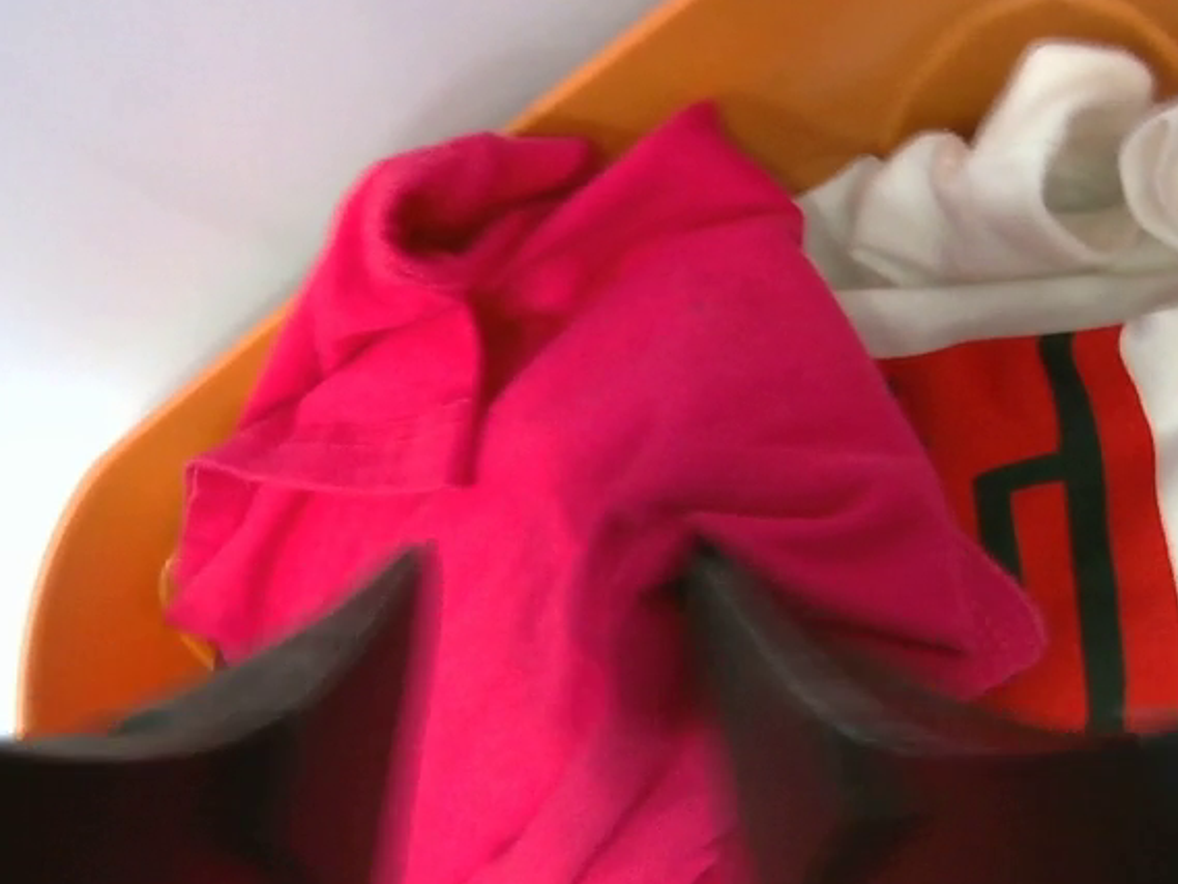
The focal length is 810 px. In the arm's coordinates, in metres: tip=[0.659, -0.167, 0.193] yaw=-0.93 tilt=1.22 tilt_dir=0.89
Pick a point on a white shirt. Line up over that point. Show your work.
White shirt: at (1038, 195)
Spot straight below the gripper: (564, 567)
Gap right in the image ~ 0.085 m
Gap up in the image ~ 0.072 m
Image right, in the arm's axes = (cos(yaw), sin(yaw)) = (cos(-0.93), sin(-0.93)) = (0.598, -0.802)
Image up, in the arm's axes = (-sin(yaw), cos(yaw)) = (0.802, 0.598)
Move = gap right * image right + gap up * image up = 0.085 * (0.598, -0.802) + 0.072 * (0.802, 0.598) = (0.109, -0.025) m
Target = tip + move = (0.659, -0.167) + (0.109, -0.025) = (0.768, -0.192) m
Length of the move = sqrt(0.109**2 + (-0.025)**2) = 0.112 m
Already lined up (within 0.02 m)? 0.112 >= 0.02, so no
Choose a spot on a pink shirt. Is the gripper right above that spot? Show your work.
Pink shirt: at (593, 470)
Spot straight below the gripper: (564, 567)
Gap right in the image ~ 0.003 m
Gap up in the image ~ 0.019 m
Image right, in the arm's axes = (cos(yaw), sin(yaw)) = (cos(-0.93), sin(-0.93)) = (0.598, -0.802)
Image up, in the arm's axes = (-sin(yaw), cos(yaw)) = (0.802, 0.598)
Move = gap right * image right + gap up * image up = 0.003 * (0.598, -0.802) + 0.019 * (0.802, 0.598) = (0.017, 0.009) m
Target = tip + move = (0.659, -0.167) + (0.017, 0.009) = (0.676, -0.158) m
Length of the move = sqrt(0.017**2 + 0.009**2) = 0.019 m
Lined up (within 0.02 m)? 0.019 < 0.02, so yes
